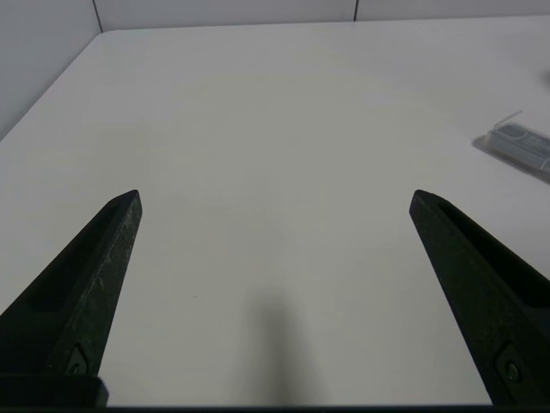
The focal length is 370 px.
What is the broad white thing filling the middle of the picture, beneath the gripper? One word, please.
Table

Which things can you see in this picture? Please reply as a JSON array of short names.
["white tabletop", "two black gripper fingers", "grey flat object", "pale wall panels"]

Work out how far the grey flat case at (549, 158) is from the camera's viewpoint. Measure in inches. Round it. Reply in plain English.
11in from the camera.

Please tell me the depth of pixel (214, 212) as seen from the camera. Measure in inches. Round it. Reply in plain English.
Approximately 10in.

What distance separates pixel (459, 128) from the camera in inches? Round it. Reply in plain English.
Somewhere near 14in.

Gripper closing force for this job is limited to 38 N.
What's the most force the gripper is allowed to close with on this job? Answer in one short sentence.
The gripper may close with at most 38 N of force.

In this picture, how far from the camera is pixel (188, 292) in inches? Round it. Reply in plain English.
Roughly 8in.

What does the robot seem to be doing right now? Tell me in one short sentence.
The open, empty gripper is held over a mostly bare white surface, but the exact task isn't clear.

